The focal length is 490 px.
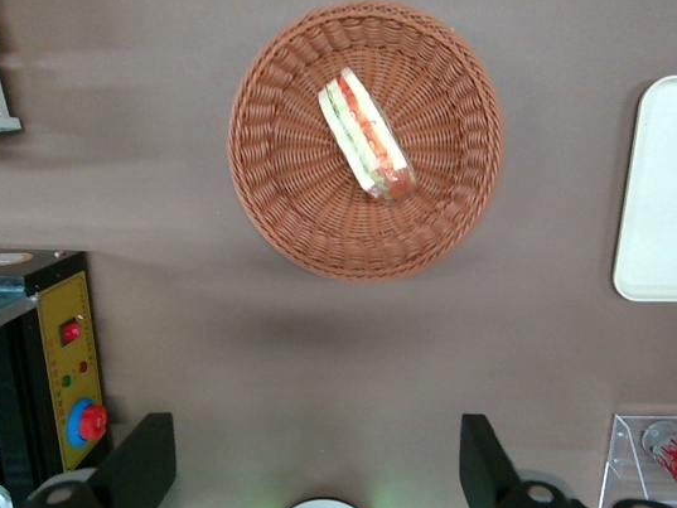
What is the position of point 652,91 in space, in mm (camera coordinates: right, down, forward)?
(357, -185, 543)

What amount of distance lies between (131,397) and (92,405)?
58 millimetres

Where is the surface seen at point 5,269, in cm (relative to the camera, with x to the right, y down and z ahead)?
(-35.7, 1.6, 53.6)

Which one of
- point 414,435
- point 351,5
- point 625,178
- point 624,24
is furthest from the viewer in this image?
point 414,435

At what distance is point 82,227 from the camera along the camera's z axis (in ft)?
2.036

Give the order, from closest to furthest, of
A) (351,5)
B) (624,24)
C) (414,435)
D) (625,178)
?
(351,5) → (624,24) → (625,178) → (414,435)

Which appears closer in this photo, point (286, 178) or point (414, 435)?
point (286, 178)

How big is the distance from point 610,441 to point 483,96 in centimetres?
50.4

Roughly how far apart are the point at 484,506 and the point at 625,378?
62.9cm

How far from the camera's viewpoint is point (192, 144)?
58.9 centimetres

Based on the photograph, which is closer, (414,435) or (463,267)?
(463,267)

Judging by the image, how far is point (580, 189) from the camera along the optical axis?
576 mm

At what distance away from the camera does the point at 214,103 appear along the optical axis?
1.890ft

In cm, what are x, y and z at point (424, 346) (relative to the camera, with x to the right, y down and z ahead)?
(11.3, 12.1, 63.5)

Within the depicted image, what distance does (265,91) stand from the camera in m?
0.533

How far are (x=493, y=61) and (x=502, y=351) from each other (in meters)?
0.357

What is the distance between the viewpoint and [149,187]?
60.4cm

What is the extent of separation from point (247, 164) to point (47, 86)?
25.9 cm

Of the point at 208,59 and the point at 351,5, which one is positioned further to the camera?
the point at 208,59

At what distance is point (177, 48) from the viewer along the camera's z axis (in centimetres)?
56.4

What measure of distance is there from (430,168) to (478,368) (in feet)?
0.896

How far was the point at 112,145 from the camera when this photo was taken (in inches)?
23.38

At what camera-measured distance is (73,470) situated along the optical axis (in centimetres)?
58.3
